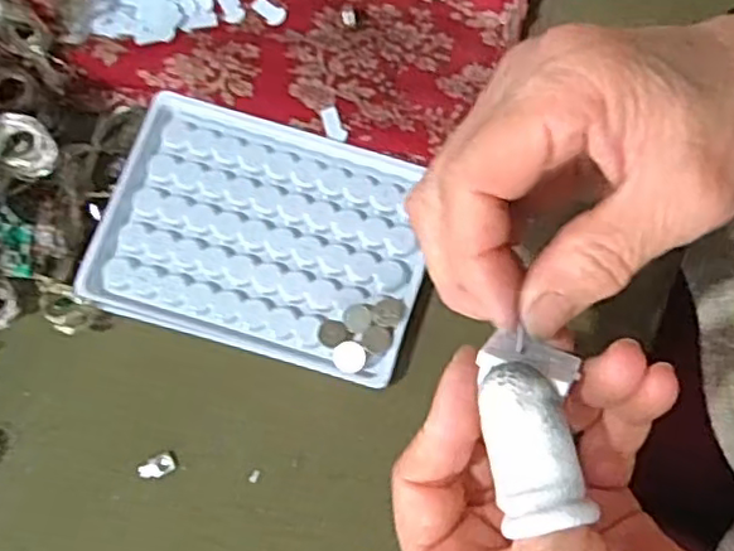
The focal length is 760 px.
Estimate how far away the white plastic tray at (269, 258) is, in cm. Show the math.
Opposite edges: (113, 191), (423, 282)
True size: about 13.3 cm
Apparent size = sqrt((423 - 113)^2 + (282 - 191)^2) = 323 px
Depth = focal length * true size / apparent size = 760 * 13.3 / 323 = 31.3 cm
